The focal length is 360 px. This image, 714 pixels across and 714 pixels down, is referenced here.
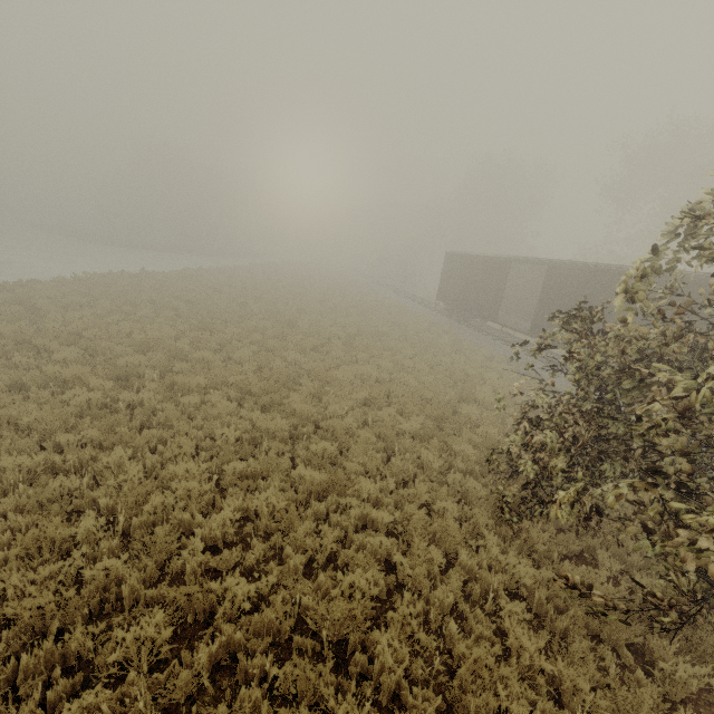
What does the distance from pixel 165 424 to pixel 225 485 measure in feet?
8.60

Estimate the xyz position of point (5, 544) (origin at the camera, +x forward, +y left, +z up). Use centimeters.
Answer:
(500, 493, -263)

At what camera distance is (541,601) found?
5.30 meters

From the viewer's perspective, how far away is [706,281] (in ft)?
36.4

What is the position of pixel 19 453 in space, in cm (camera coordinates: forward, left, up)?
(676, 639, -183)

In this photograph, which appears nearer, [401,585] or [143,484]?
[401,585]

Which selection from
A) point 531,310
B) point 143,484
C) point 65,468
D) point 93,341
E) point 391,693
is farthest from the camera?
point 531,310

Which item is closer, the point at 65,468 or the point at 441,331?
the point at 65,468

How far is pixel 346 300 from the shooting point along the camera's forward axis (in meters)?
29.8

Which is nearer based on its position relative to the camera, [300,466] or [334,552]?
[334,552]

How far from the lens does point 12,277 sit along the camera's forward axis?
885 inches

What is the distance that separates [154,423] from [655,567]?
9348 mm

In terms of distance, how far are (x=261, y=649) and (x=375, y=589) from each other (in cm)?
152

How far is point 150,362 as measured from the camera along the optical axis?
1137 centimetres

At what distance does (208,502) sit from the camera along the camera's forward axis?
627cm

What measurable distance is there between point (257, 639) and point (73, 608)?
7.12ft

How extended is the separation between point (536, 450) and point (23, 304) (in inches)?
771

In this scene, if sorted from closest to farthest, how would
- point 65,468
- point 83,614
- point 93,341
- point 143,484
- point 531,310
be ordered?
1. point 83,614
2. point 143,484
3. point 65,468
4. point 93,341
5. point 531,310

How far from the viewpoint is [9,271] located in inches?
942

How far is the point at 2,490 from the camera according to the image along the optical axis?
582 centimetres
